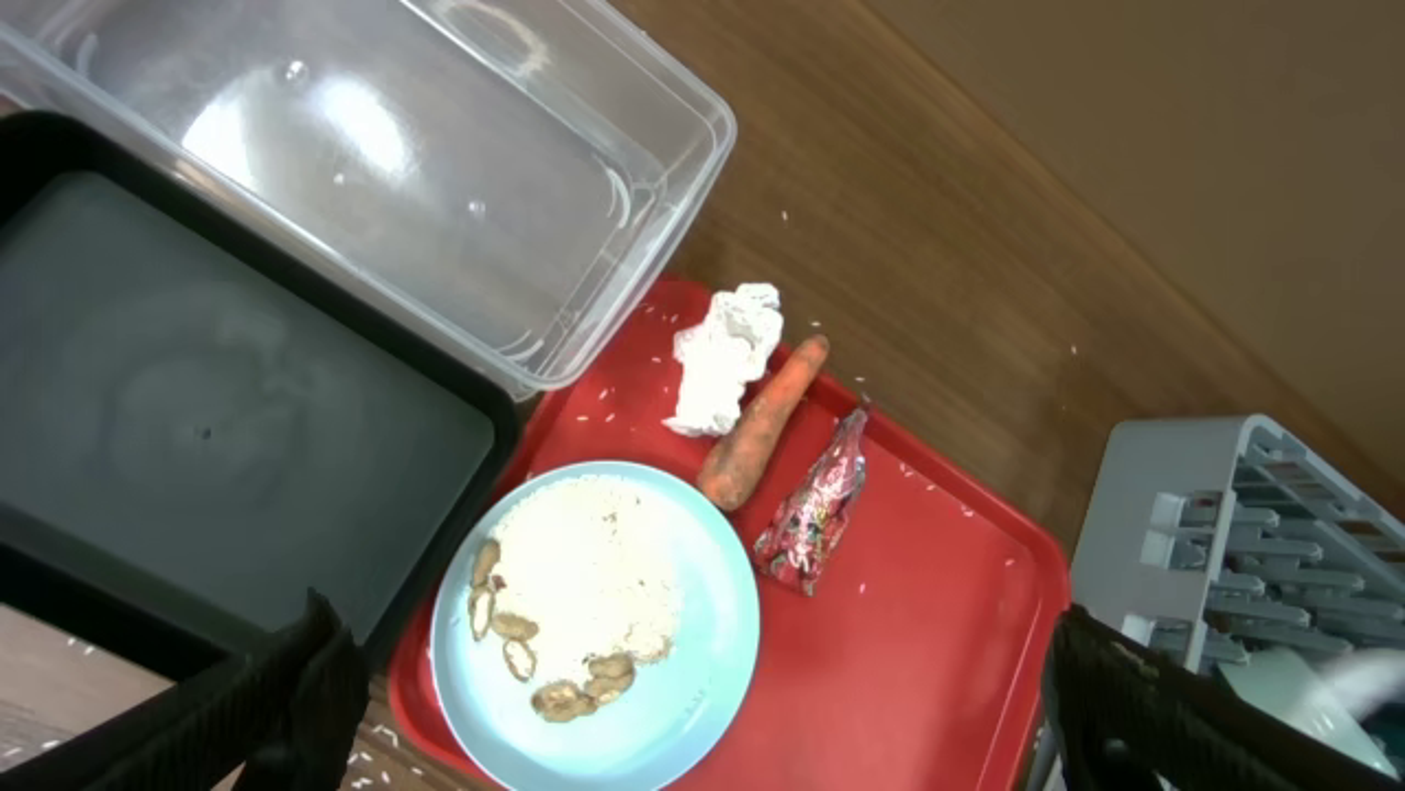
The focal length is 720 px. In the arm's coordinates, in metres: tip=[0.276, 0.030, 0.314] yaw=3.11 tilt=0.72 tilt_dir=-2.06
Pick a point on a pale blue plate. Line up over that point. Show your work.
Pale blue plate: pixel (626, 748)
Going straight down, the gripper lands at: (491, 551)
Gap right in the image ≈ 0.079 m
Gap up in the image ≈ -0.110 m
Image right, in the arm's axes = (cos(yaw), sin(yaw)) = (cos(3.11), sin(3.11)) = (-1.000, 0.032)
Image up, in the arm's axes = (-sin(yaw), cos(yaw)) = (-0.032, -1.000)
Move = gap right * image right + gap up * image up = 0.079 * (-1.000, 0.032) + (-0.110) * (-0.032, -1.000) = (-0.075, 0.113) m
New position = tip + move = (0.276, 0.030) + (-0.075, 0.113) = (0.201, 0.143) m
Distance to move = sqrt((-0.075)^2 + 0.113^2) = 0.136 m
Lined up to begin with (within 0.02 m)? 0.136 >= 0.02, so no
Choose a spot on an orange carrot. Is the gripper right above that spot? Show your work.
Orange carrot: pixel (738, 458)
Going straight down, the gripper lands at: (491, 551)
Gap right in the image ≈ 0.135 m
Gap up in the image ≈ 0.054 m
Image right, in the arm's axes = (cos(yaw), sin(yaw)) = (cos(3.11), sin(3.11)) = (-1.000, 0.032)
Image up, in the arm's axes = (-sin(yaw), cos(yaw)) = (-0.032, -1.000)
Move = gap right * image right + gap up * image up = 0.135 * (-1.000, 0.032) + 0.054 * (-0.032, -1.000) = (-0.137, -0.050) m
New position = tip + move = (0.276, 0.030) + (-0.137, -0.050) = (0.139, -0.020) m
Distance to move = sqrt((-0.137)^2 + (-0.050)^2) = 0.146 m
Lined up (within 0.02 m)? 0.146 >= 0.02, so no
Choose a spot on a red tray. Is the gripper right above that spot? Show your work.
Red tray: pixel (890, 704)
Going straight down, the gripper lands at: (491, 551)
Gap right in the image ≈ 0.262 m
Gap up in the image ≈ -0.102 m
Image right, in the arm's axes = (cos(yaw), sin(yaw)) = (cos(3.11), sin(3.11)) = (-1.000, 0.032)
Image up, in the arm's axes = (-sin(yaw), cos(yaw)) = (-0.032, -1.000)
Move = gap right * image right + gap up * image up = 0.262 * (-1.000, 0.032) + (-0.102) * (-0.032, -1.000) = (-0.259, 0.110) m
New position = tip + move = (0.276, 0.030) + (-0.259, 0.110) = (0.017, 0.140) m
Distance to move = sqrt((-0.259)^2 + 0.110^2) = 0.281 m
Lined up (within 0.02 m)? 0.281 >= 0.02, so no
